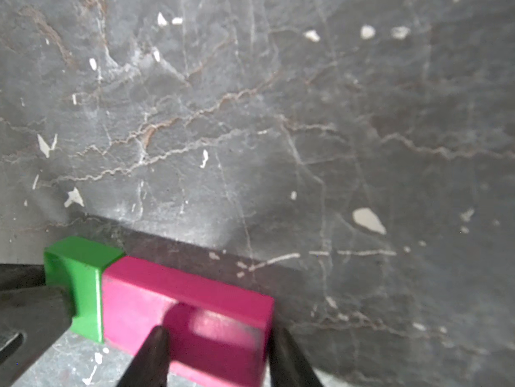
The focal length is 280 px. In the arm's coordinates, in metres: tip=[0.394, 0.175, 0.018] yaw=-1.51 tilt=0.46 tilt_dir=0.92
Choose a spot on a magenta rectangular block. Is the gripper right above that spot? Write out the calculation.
Magenta rectangular block: at (184, 295)
Spot straight below the gripper: (227, 338)
Offset right in the image ~ -0.013 m
Offset up in the image ~ 0.014 m
Image right, in the arm's axes = (cos(yaw), sin(yaw)) = (cos(-1.51), sin(-1.51)) = (0.061, -0.998)
Image up, in the arm's axes = (-sin(yaw), cos(yaw)) = (0.998, 0.061)
Move = offset right * image right + offset up * image up = -0.013 * (0.061, -0.998) + 0.014 * (0.998, 0.061) = (0.013, 0.014) m
New position = tip + move = (0.394, 0.175) + (0.013, 0.014) = (0.407, 0.189) m
Distance to move = sqrt(0.013**2 + 0.014**2) = 0.019 m
Lined up (within 0.02 m)? 0.019 < 0.02, so yes
